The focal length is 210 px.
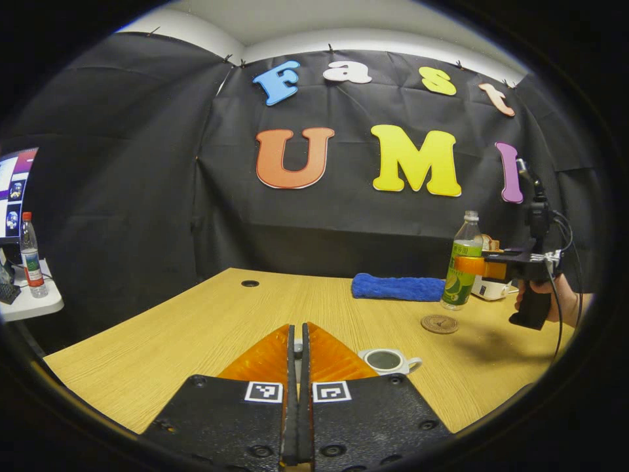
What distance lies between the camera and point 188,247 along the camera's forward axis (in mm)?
800

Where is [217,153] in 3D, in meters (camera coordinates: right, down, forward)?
(-0.420, -0.422, 0.790)

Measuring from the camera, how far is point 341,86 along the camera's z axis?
0.720m

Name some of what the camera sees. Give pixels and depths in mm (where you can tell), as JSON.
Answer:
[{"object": "wooden table", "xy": [192, 327], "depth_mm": 308}, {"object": "monitor", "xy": [9, 189]}, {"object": "bottle", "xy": [457, 288], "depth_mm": 338}, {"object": "blue towel", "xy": [398, 287], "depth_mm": 571}, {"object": "small white teapot", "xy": [388, 360], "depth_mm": 193}, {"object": "coaster", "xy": [439, 323], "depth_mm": 356}]

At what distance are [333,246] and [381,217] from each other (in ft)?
0.674

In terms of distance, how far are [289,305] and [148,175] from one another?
751 mm

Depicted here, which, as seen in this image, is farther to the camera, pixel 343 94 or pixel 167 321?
pixel 343 94

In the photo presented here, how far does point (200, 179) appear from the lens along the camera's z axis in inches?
31.58

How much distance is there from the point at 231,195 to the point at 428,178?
0.770m

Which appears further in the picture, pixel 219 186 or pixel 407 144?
pixel 219 186

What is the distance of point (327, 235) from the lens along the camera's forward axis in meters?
0.737

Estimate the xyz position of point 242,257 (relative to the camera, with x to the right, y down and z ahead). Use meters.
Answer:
(-0.297, 0.100, 0.828)

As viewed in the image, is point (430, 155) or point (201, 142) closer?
point (430, 155)

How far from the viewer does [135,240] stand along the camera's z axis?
57.2 centimetres

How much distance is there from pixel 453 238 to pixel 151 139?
4.070 ft

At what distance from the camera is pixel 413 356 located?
0.262 meters

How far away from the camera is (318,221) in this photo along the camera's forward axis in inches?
29.27

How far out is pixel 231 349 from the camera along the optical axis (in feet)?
0.876
